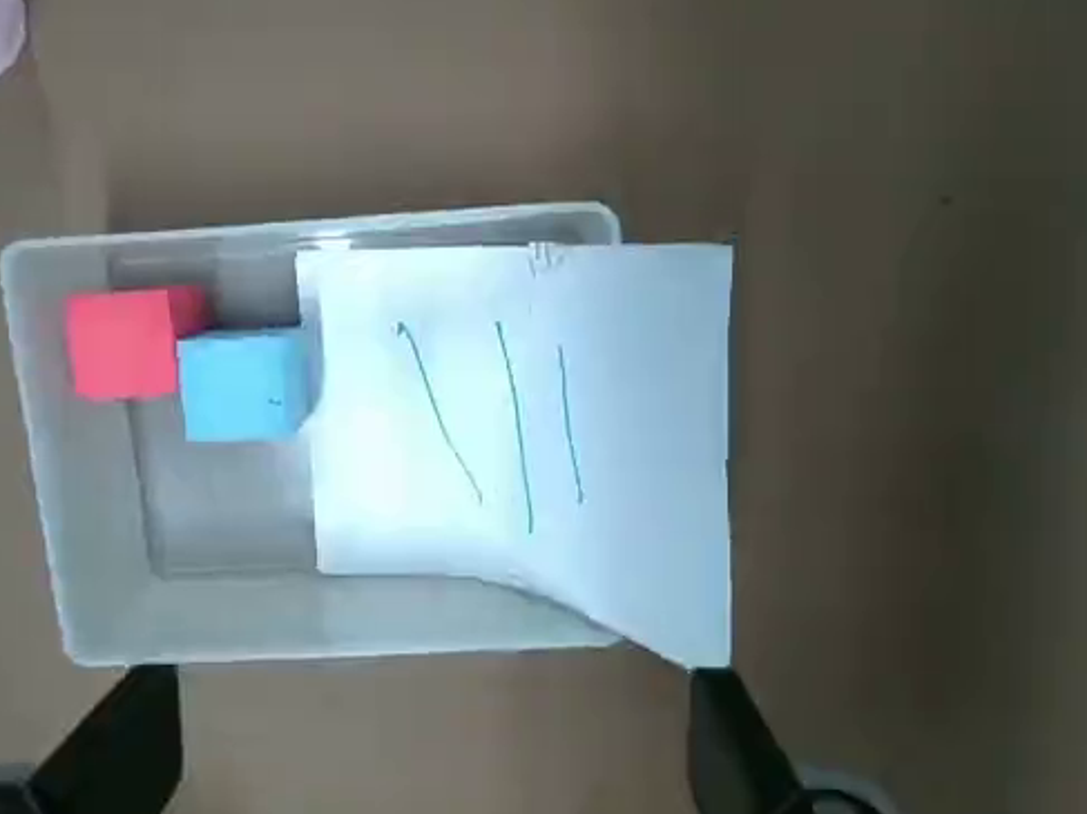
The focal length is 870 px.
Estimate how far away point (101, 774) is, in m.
0.113
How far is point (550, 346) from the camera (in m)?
0.496
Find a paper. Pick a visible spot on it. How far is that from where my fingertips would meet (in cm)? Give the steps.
Where the fingertips would meet: at (440, 681), depth: about 15.6 cm
Paper: at (518, 422), depth: about 55.2 cm
Forward = object depth - fingertip depth = 55.2 - 15.6 = 39.6 cm
Right of the fingertips: about 2.9 cm
Down from the fingertips: about -3.7 cm
Straight-line distance = sqrt(forward^2 + right^2 + down^2) = sqrt(39.6^2 + 2.9^2 + (-3.7)^2) = 39.9 cm
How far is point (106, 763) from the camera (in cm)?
11.4
